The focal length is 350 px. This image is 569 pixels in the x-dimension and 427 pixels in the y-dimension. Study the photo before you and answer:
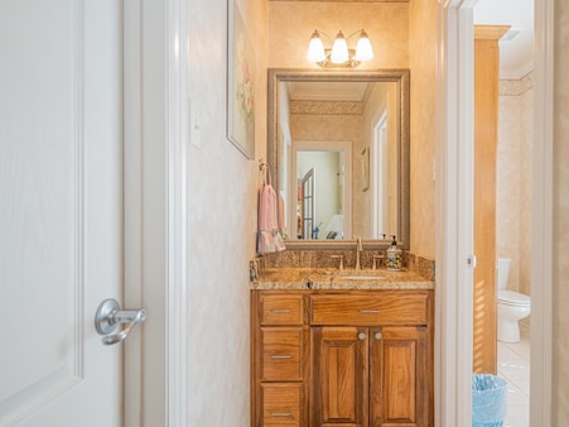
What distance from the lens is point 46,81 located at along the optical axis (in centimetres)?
69

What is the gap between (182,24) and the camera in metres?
0.98

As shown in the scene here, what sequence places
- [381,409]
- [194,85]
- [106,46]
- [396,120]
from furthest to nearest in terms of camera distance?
1. [396,120]
2. [381,409]
3. [194,85]
4. [106,46]

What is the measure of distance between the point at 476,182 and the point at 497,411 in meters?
1.44

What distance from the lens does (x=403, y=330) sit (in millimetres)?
1843

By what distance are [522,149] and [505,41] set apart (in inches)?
47.2

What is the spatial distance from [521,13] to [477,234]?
6.02 feet

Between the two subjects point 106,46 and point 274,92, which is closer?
point 106,46

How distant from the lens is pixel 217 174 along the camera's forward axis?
134 centimetres

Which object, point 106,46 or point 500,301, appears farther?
point 500,301

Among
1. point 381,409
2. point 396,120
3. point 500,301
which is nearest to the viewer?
point 381,409

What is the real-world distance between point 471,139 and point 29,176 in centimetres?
168

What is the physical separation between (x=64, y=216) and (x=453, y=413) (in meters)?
1.84

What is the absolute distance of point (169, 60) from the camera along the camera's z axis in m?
0.91

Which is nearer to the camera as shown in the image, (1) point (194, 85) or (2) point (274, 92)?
(1) point (194, 85)

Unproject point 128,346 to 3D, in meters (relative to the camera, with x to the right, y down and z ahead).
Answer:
(-0.37, 0.32, 0.89)

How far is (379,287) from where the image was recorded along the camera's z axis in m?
1.86

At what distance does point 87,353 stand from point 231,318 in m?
0.81

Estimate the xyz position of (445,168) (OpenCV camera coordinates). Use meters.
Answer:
(0.80, -0.22, 1.65)

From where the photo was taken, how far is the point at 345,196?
8.17ft

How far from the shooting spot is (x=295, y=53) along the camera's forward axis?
247 cm

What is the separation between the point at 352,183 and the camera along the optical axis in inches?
97.9

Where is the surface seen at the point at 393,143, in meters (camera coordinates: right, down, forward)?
(0.77, -0.49, 2.38)
